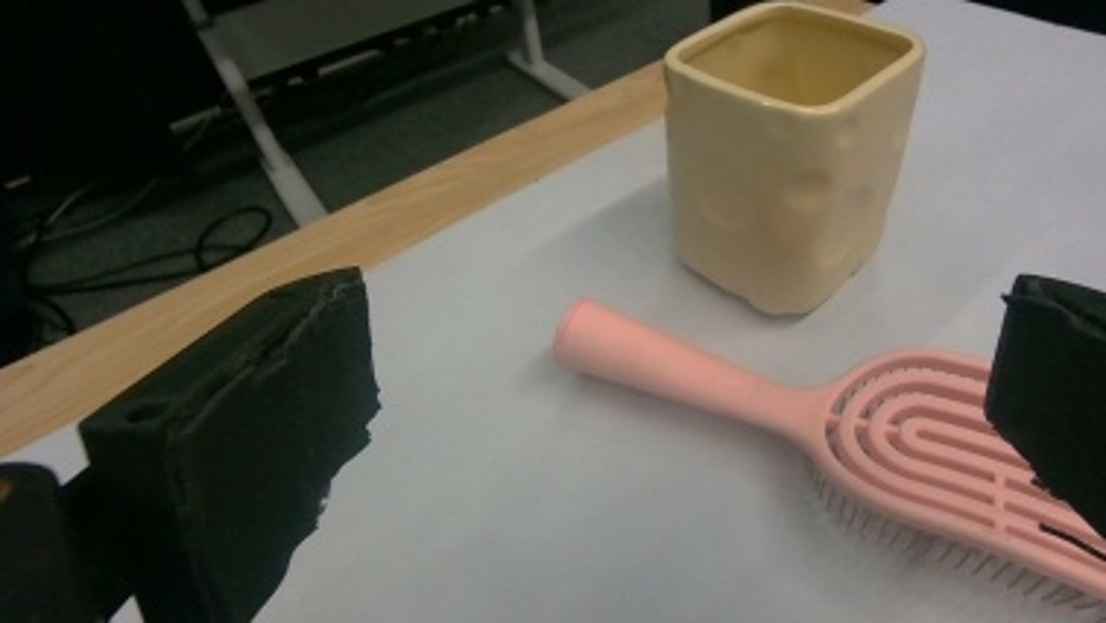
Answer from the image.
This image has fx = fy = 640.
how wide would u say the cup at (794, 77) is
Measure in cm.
Approximately 9.9 cm.
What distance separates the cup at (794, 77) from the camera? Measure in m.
Estimated at 0.298 m.
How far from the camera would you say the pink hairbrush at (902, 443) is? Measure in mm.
Estimated at 211 mm.
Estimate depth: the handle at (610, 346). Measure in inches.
Roughly 9.9 in from the viewpoint.
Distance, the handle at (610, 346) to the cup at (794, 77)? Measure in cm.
Looks like 15.5 cm.
